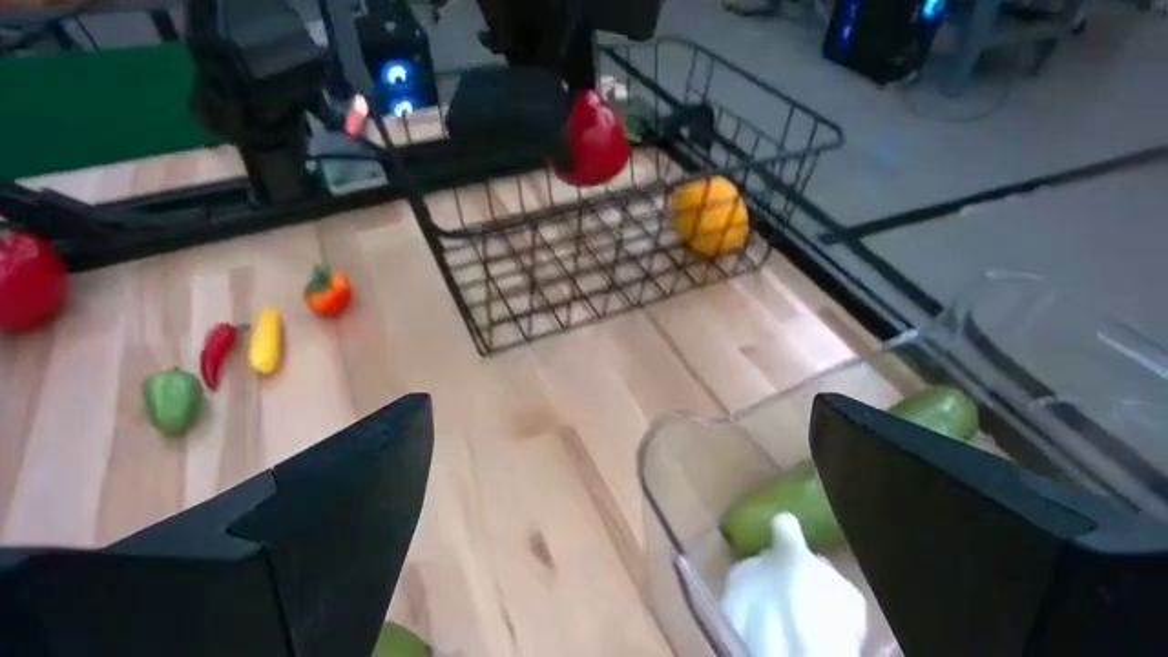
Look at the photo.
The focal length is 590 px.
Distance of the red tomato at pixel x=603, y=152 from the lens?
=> 16.6 inches
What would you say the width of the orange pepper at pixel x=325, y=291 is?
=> 1.2 inches
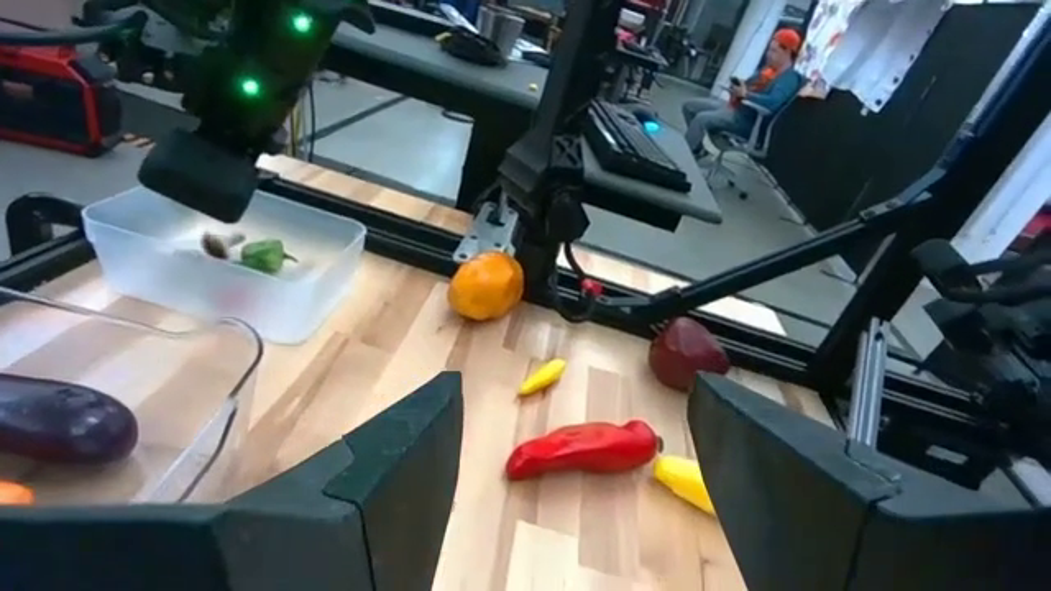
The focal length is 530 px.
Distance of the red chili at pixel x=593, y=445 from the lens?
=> 15.7 inches
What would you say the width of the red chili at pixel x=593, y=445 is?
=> 1.3 inches
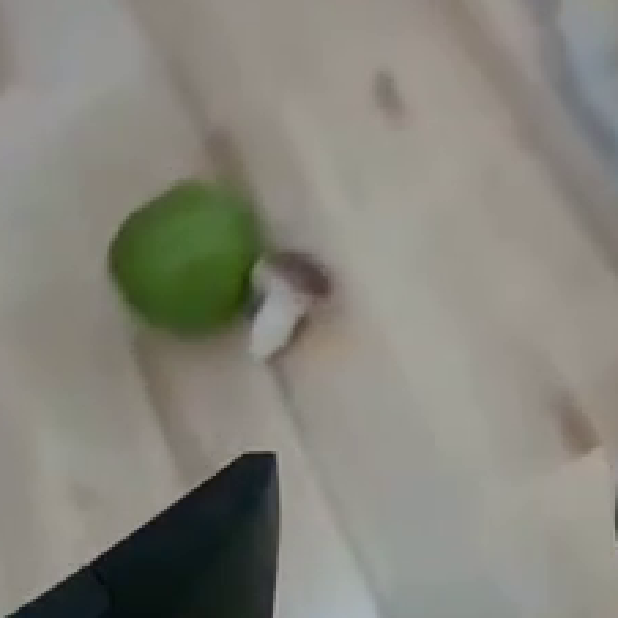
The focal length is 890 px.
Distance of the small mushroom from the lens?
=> 11.6 inches
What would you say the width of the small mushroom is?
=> 1.2 inches
